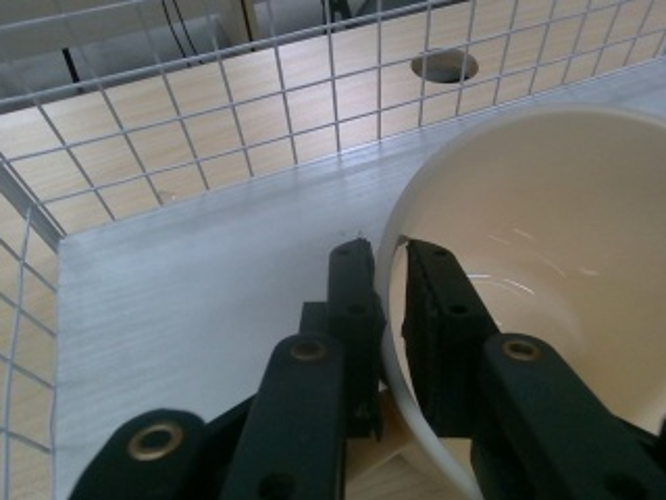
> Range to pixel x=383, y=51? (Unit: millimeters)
343 millimeters.
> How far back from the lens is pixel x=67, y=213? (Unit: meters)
0.258 meters.
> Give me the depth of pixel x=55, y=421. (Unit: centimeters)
17.2 centimeters.
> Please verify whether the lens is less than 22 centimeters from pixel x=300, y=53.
Nope.
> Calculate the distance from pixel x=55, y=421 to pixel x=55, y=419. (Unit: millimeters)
1 millimeter.
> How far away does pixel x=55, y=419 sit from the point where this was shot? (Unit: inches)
6.8 inches.
